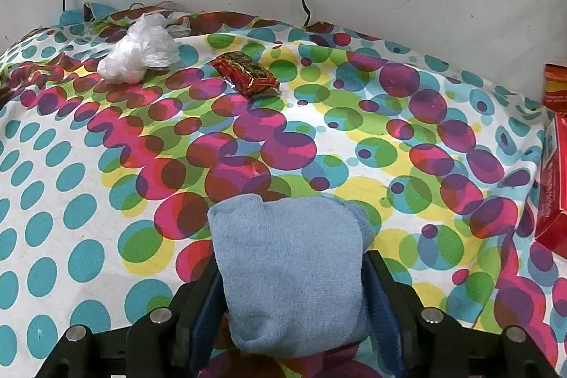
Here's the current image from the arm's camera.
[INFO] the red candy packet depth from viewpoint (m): 0.187
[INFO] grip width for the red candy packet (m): 0.025
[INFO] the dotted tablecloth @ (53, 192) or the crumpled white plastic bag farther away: crumpled white plastic bag
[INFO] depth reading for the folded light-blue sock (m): 0.097
